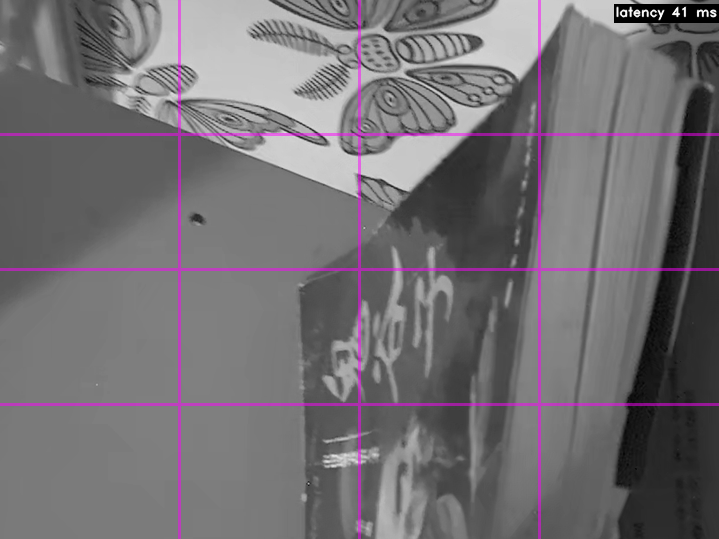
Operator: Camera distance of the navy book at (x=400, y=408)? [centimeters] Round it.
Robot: 15 cm
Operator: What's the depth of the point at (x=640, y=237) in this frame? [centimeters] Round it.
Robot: 8 cm
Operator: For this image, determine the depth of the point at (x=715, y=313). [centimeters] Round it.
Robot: 11 cm
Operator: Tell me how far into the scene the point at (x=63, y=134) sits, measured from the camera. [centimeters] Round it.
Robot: 28 cm
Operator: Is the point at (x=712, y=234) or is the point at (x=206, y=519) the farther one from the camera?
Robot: the point at (x=206, y=519)
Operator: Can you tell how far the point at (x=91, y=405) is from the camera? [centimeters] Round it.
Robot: 26 cm
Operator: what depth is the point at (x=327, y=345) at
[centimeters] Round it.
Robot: 25 cm
